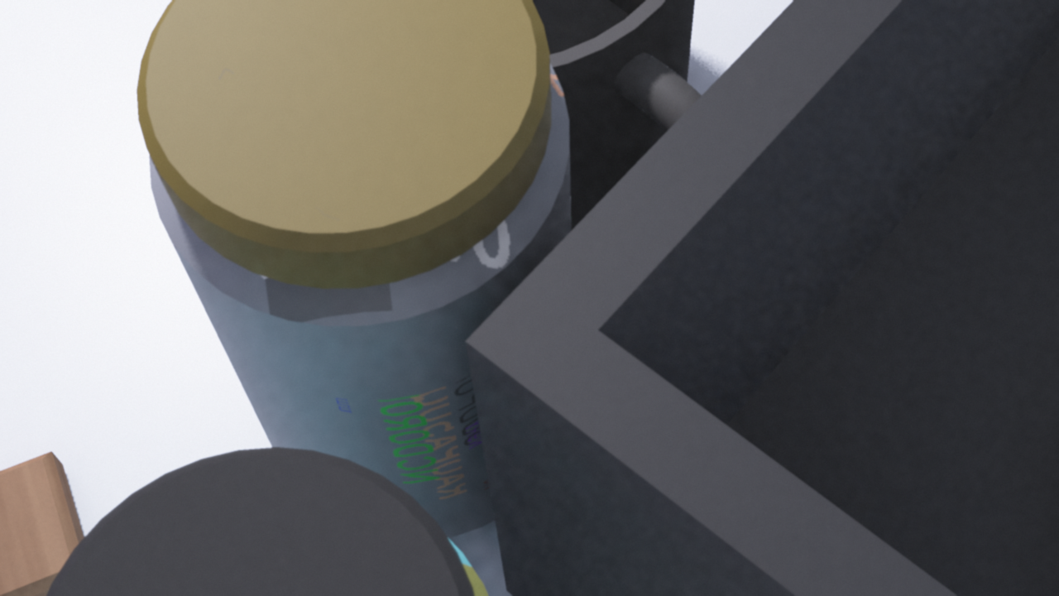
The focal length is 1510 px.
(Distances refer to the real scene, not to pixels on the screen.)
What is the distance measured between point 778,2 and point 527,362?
20.7 cm

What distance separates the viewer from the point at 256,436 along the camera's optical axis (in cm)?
33.8

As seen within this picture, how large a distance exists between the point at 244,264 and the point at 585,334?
53mm

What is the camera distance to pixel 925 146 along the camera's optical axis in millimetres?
325

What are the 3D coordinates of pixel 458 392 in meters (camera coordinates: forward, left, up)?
(0.259, 0.012, -0.016)

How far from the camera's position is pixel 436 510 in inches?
11.96

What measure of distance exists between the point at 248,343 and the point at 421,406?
31mm

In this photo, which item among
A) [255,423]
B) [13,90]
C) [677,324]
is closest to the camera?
[677,324]

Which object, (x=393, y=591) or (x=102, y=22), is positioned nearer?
(x=393, y=591)

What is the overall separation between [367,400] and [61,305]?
0.132 meters

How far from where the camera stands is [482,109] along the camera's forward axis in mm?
223

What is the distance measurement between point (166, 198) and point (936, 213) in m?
0.192

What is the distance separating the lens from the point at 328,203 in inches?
8.52

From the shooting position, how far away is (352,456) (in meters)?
0.278

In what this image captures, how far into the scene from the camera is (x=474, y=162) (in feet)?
0.717

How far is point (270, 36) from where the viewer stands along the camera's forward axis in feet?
0.756

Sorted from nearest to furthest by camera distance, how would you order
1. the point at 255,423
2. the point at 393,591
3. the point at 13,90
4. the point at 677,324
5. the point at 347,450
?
the point at 393,591
the point at 677,324
the point at 347,450
the point at 255,423
the point at 13,90

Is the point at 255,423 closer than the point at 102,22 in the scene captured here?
Yes

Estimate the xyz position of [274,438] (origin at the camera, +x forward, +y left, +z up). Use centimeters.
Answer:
(29.7, 5.0, -2.8)

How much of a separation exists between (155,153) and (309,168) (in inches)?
0.93

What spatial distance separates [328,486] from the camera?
20.4 centimetres

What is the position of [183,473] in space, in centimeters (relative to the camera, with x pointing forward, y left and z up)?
(20.5, 4.7, -2.4)

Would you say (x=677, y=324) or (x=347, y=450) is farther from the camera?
(x=347, y=450)
